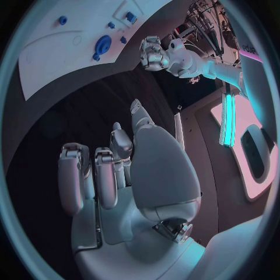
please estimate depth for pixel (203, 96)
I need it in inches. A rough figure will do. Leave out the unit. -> 85
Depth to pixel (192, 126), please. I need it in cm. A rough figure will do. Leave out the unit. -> 202
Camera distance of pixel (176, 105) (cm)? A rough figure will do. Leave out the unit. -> 278
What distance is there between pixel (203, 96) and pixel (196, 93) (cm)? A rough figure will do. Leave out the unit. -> 29
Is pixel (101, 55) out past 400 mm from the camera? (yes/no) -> No.
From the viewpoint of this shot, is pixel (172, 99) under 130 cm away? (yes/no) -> No.
